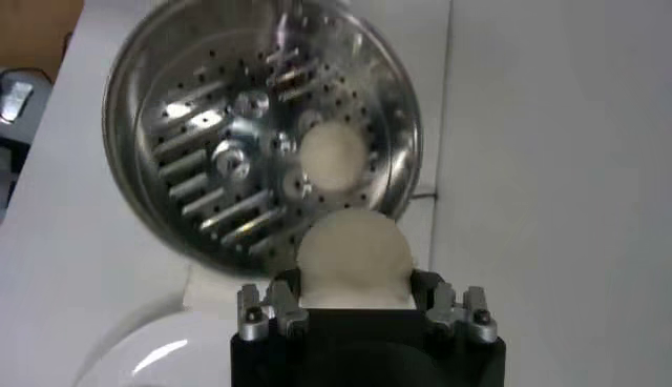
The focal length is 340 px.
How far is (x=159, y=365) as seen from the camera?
438 mm

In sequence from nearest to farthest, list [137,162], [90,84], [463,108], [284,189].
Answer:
1. [137,162]
2. [284,189]
3. [90,84]
4. [463,108]

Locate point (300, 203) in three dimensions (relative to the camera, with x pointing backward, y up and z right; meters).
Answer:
(-0.388, -0.010, -0.044)

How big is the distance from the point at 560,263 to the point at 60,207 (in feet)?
1.984

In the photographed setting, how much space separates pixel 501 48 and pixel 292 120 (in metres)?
0.350

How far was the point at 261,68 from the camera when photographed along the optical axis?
1.313 feet

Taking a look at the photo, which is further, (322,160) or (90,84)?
(90,84)

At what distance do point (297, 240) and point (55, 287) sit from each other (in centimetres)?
32.6

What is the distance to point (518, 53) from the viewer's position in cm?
47.9

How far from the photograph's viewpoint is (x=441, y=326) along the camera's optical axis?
0.149 metres

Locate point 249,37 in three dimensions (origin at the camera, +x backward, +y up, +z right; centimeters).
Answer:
(-40.2, 18.5, -10.6)

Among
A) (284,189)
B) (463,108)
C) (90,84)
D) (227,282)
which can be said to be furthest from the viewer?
(463,108)

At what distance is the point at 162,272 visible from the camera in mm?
466

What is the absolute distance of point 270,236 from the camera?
375 millimetres

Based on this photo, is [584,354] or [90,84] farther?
[90,84]

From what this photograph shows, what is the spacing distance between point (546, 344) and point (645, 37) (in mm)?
305

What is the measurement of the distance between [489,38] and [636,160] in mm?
340

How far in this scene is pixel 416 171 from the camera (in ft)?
1.139

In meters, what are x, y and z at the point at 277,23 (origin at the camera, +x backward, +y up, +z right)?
(-0.400, 0.200, -0.073)

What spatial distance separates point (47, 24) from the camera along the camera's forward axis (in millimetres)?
1120

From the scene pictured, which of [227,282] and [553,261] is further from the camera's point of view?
[553,261]

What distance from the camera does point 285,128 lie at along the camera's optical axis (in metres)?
0.395

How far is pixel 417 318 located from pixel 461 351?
24 millimetres
